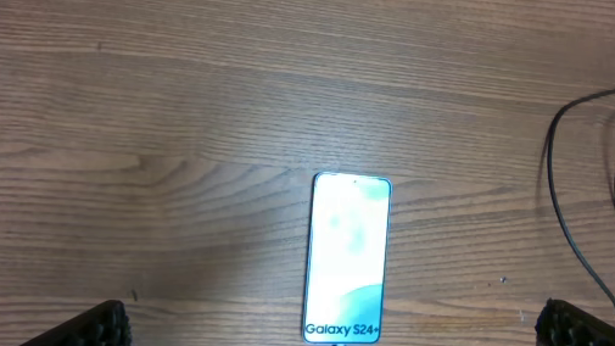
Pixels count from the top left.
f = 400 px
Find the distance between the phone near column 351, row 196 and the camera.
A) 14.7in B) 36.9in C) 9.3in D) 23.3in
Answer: A)
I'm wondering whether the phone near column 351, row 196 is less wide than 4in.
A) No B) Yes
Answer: B)
